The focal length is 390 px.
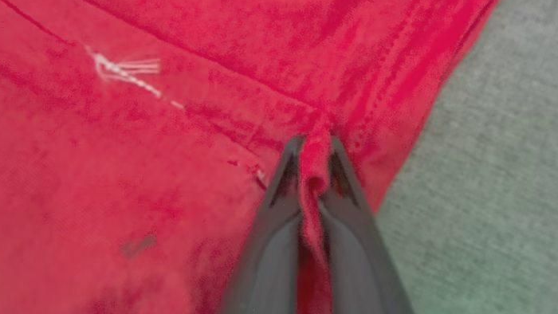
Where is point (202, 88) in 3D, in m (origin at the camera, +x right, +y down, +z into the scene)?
(-0.020, -0.018, 0.103)

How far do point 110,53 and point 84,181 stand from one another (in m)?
0.035

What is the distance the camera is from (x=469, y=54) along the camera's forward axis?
0.322ft

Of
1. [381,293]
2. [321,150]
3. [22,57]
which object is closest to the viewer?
[381,293]

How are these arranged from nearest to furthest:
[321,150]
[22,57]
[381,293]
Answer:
[381,293] < [321,150] < [22,57]

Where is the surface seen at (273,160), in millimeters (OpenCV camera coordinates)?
(-1, 1, 99)

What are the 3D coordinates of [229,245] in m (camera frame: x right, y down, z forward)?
(-0.012, 0.021, 0.099)

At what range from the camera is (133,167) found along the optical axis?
0.106m

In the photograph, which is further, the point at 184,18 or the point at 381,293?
the point at 184,18

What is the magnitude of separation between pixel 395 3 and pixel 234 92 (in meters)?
0.049

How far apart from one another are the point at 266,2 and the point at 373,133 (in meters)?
0.045

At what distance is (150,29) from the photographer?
10.8 centimetres

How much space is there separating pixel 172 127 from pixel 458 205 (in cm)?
7.6

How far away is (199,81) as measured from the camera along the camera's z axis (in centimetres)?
10.4

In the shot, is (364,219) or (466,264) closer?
(364,219)

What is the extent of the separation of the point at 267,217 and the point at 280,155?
2.3cm

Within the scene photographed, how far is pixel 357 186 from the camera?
8.1 cm

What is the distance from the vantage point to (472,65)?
0.098 m

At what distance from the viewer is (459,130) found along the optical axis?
9.7cm

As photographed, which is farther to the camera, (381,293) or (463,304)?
(463,304)

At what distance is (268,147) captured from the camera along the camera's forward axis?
0.100m

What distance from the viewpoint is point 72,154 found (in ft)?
0.355

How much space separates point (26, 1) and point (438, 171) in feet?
0.399
